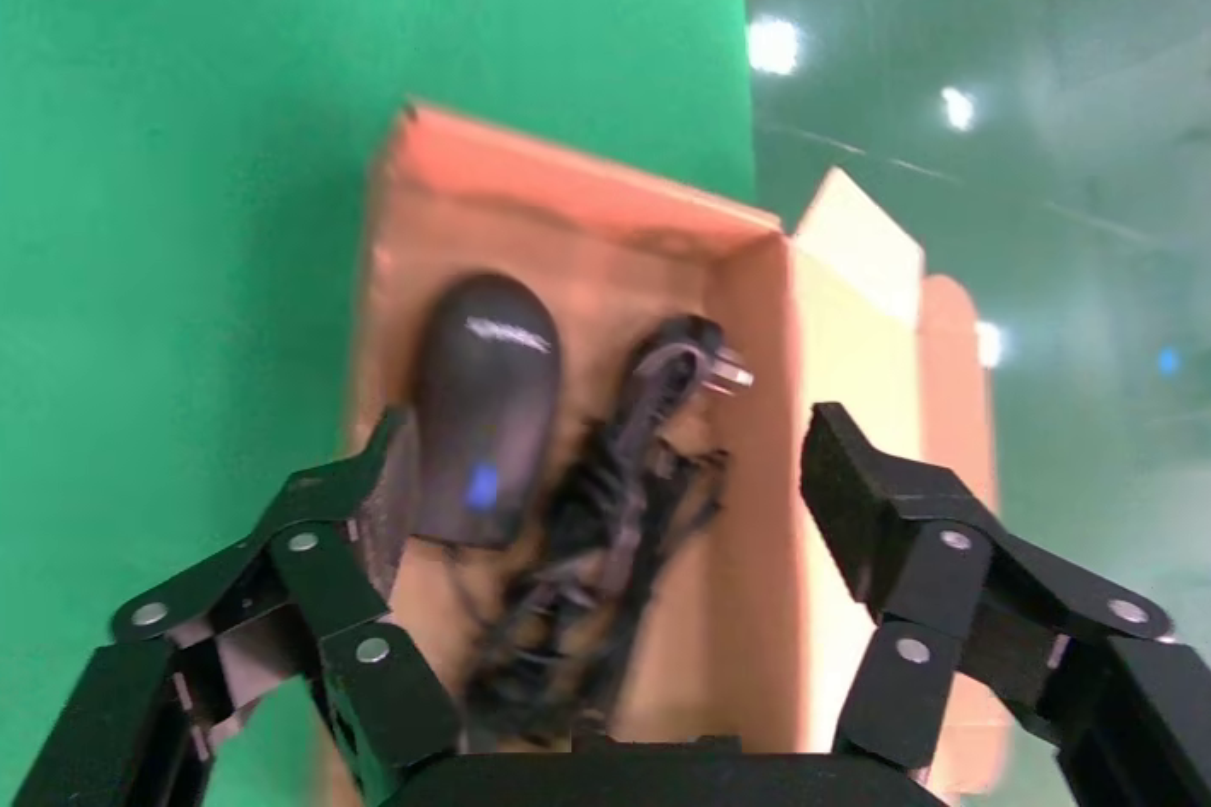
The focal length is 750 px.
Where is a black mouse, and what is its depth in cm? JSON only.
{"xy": [486, 400], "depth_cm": 25.1}
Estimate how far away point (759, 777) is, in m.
0.07
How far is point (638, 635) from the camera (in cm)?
28.7
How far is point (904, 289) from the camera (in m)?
0.43
